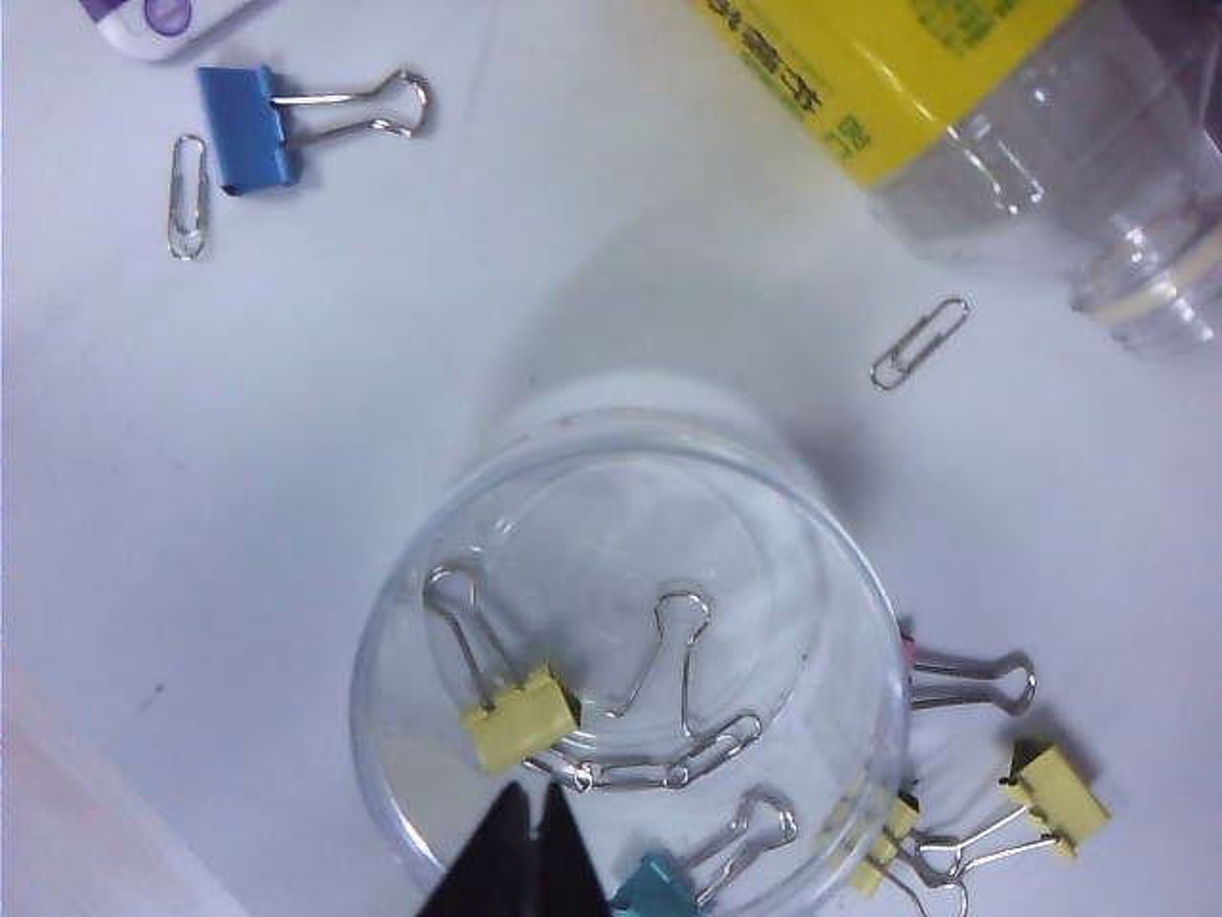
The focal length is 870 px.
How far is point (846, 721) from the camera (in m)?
0.222
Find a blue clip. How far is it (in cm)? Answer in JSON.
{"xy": [256, 151], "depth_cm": 19.3}
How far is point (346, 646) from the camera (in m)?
0.216
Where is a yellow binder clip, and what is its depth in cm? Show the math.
Position in the image: (520, 717)
Endpoints: (446, 564), (539, 750)
Size in pixels = √((539 − 446)² + (750 − 564)²) = 208 px
Physical size ≈ 5.0 cm
Distance from the camera = focal length × physical size ÷ size in pixels = 870 × 5.0 ÷ 208 = 20.9 cm
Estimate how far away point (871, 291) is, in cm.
20.8
